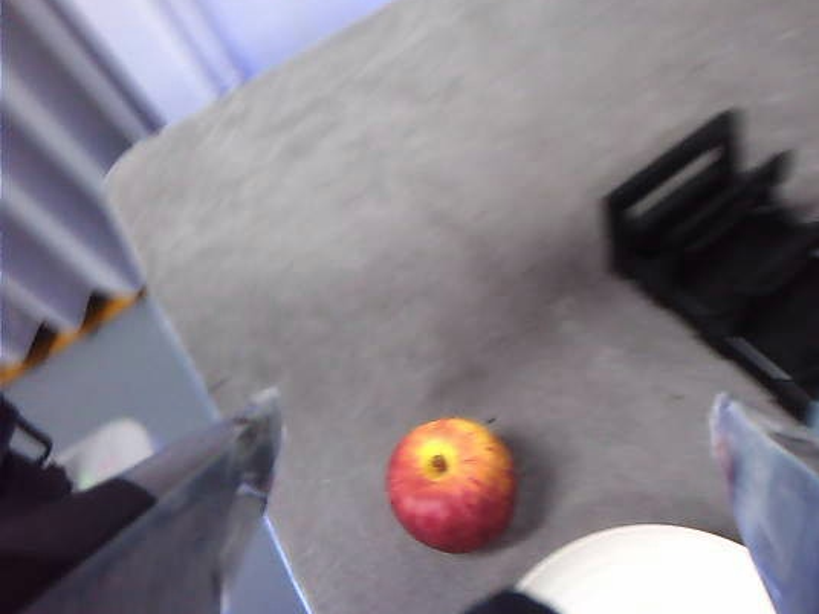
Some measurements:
(1) open gripper how much for the apple near x=453, y=481?
A. 14.4 centimetres
B. 7.3 centimetres
Solution: B
(2) So which is further, the apple near x=453, y=481 or the rack near x=751, y=263?
A. the rack
B. the apple
Solution: A
